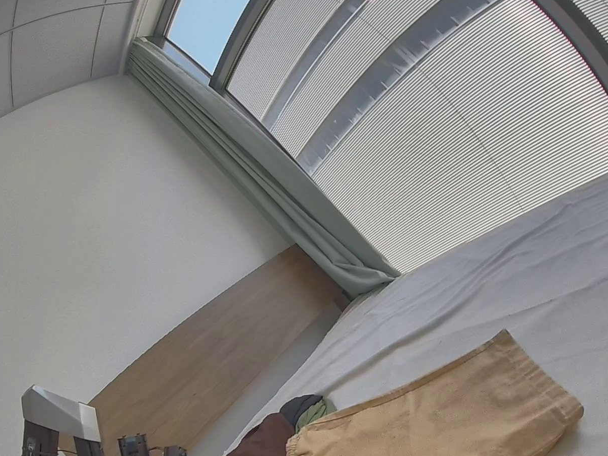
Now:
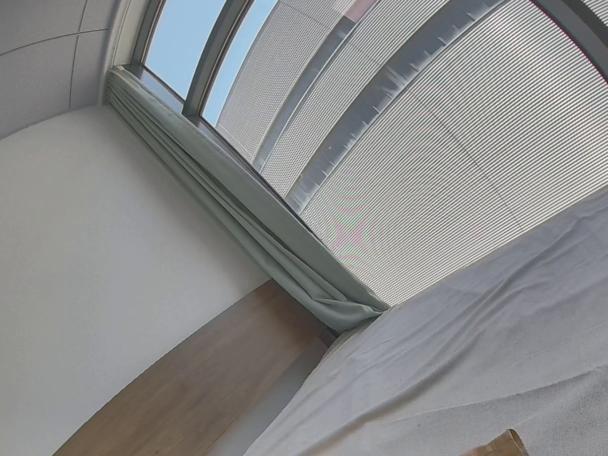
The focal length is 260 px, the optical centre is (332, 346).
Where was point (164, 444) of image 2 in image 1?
[201, 388]
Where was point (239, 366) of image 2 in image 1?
[266, 320]
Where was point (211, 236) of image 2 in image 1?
[237, 203]
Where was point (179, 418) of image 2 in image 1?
[214, 364]
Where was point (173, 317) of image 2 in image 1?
[206, 275]
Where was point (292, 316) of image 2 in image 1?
[312, 279]
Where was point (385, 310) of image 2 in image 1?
[398, 276]
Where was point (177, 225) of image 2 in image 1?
[205, 192]
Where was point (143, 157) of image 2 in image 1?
[167, 126]
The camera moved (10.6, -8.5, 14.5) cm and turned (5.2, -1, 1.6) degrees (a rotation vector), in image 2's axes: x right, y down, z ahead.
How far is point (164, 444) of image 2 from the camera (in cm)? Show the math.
Same point in image 1: (201, 388)
Lens distortion: too large to triangulate
Depth ≈ 79.8 cm
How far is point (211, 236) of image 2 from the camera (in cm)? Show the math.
Same point in image 1: (237, 203)
Lens distortion: too large to triangulate
Depth ≈ 124.1 cm
